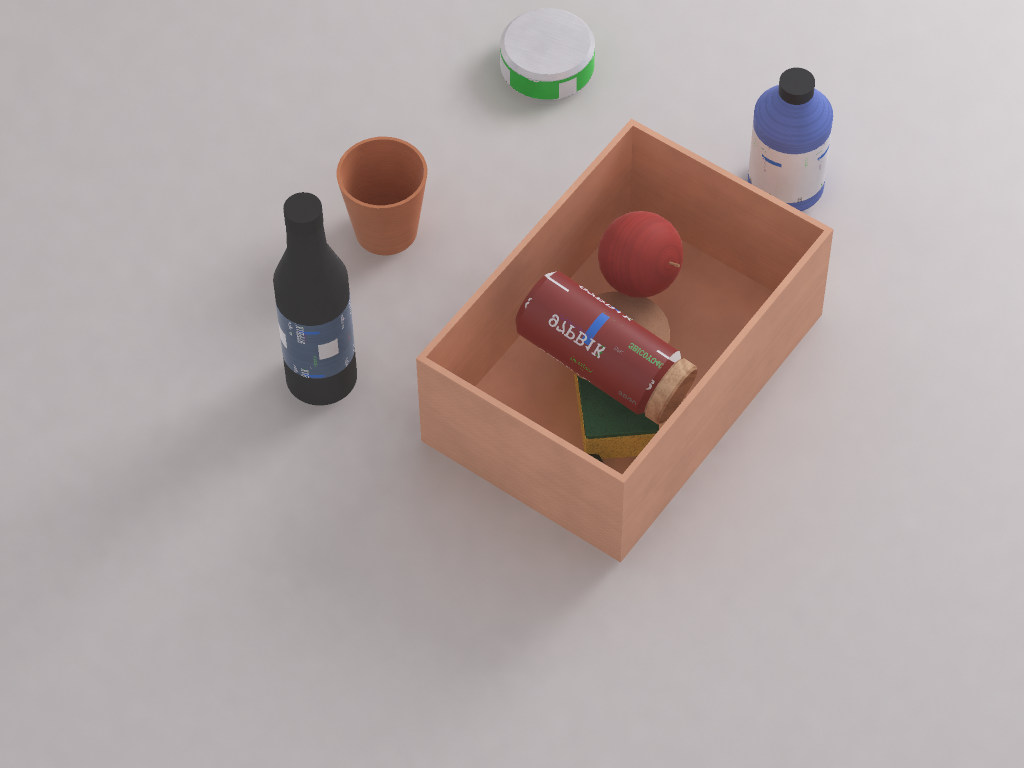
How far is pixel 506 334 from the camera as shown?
7.990ft

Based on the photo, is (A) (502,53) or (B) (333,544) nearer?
(B) (333,544)

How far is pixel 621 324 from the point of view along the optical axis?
233.3 centimetres

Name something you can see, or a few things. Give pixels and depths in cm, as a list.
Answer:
- bottle (791, 140): 245.7 cm
- cup (383, 192): 252.9 cm

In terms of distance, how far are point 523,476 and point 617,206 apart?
293 mm

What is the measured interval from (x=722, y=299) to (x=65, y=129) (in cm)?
60.8

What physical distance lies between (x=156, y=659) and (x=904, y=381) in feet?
2.169

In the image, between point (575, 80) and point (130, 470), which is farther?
point (575, 80)

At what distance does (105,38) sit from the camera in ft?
8.716

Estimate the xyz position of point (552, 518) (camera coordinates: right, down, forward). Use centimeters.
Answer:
(3.3, 10.9, 236.1)

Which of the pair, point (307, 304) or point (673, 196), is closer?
point (307, 304)

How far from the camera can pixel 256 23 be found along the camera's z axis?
2665 millimetres

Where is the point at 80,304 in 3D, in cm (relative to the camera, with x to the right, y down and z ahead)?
(-36.8, -6.8, 249.0)

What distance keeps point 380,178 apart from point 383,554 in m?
0.357

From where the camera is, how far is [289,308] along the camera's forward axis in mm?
2323

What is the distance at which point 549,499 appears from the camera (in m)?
2.340

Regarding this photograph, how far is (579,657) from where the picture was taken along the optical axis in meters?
2.294

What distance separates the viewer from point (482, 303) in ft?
7.726
